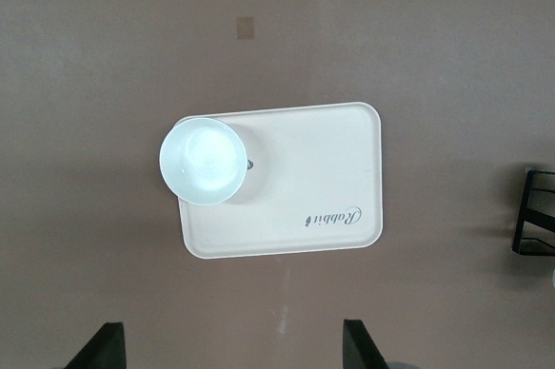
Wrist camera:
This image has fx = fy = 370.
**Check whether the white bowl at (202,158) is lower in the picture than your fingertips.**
no

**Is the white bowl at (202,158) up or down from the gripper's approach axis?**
up

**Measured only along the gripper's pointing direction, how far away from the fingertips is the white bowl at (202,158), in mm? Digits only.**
376

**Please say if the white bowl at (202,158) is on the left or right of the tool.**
left

